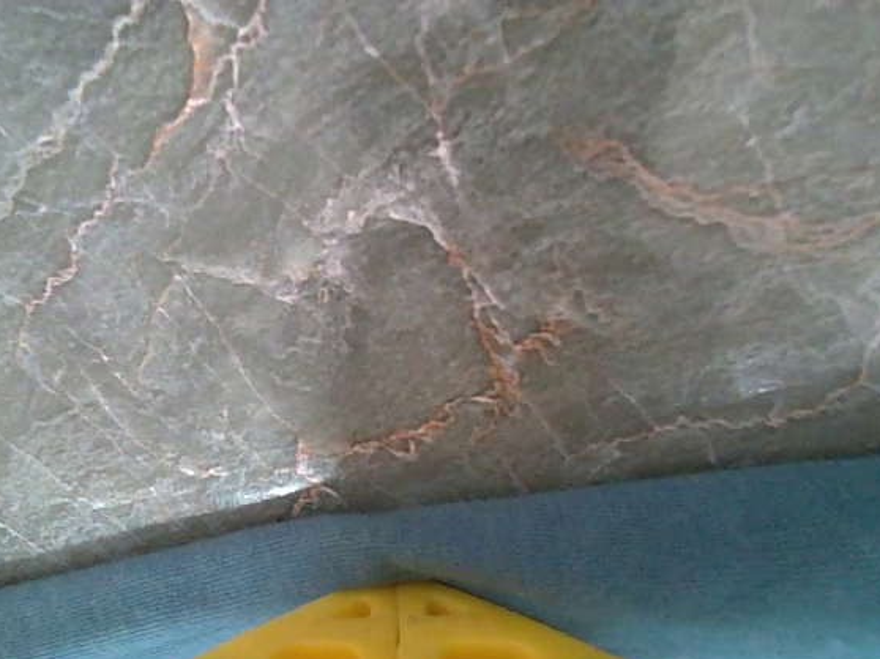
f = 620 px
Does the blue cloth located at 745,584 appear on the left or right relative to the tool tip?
Right

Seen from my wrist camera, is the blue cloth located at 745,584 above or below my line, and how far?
0.019 m up

